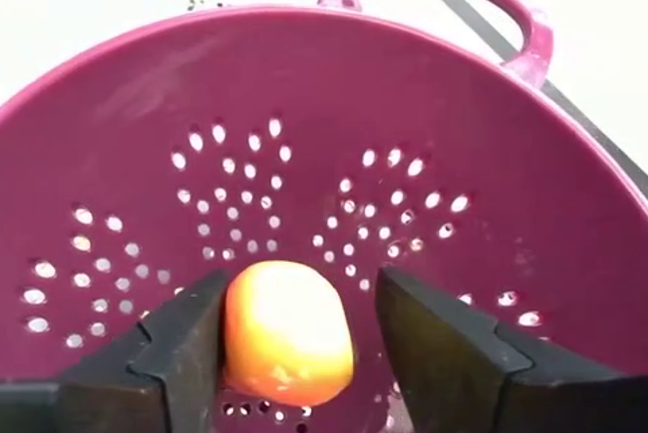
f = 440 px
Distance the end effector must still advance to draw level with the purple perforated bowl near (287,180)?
2.6 cm

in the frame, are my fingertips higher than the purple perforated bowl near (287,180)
no

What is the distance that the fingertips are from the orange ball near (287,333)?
2.0 cm

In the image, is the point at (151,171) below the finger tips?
no

